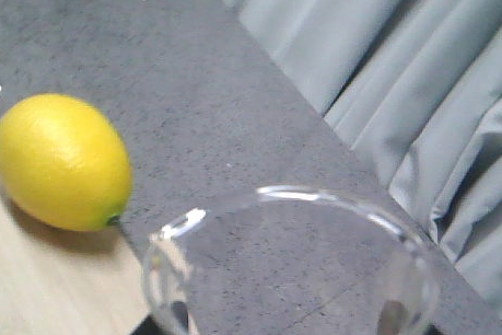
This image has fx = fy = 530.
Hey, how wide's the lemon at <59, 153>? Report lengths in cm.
Around 8.1 cm, I'd say.

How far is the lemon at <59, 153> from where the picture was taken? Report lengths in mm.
It's roughly 277 mm from the lens.

